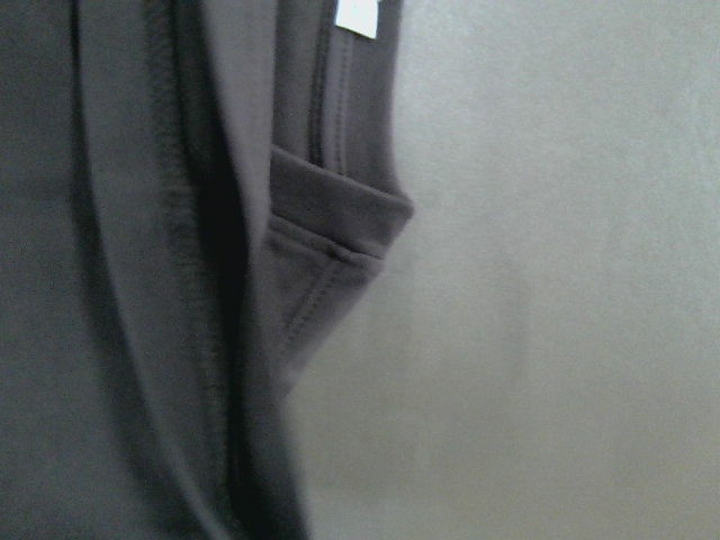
Which lies at the greater depth: pixel (125, 381) or pixel (509, 468)? pixel (509, 468)
Give me the depth of pixel (421, 412). 156 mm
I'd like to know which is nearer the camera: pixel (632, 35) or pixel (314, 413). pixel (314, 413)
Find the distance between pixel (632, 35) and pixel (125, 381). 192 mm
